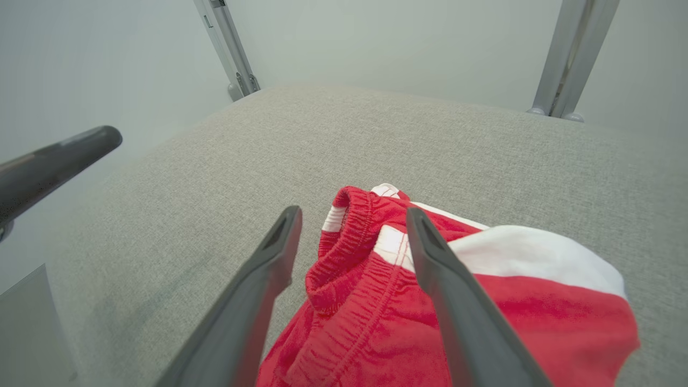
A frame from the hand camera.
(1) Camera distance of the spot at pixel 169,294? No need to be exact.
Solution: 0.22m
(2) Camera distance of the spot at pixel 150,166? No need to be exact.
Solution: 0.38m
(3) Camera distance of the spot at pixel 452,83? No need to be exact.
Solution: 0.62m
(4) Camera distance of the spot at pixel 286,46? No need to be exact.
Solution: 0.88m
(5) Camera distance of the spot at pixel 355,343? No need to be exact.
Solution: 0.11m
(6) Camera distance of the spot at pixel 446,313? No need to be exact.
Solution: 0.07m
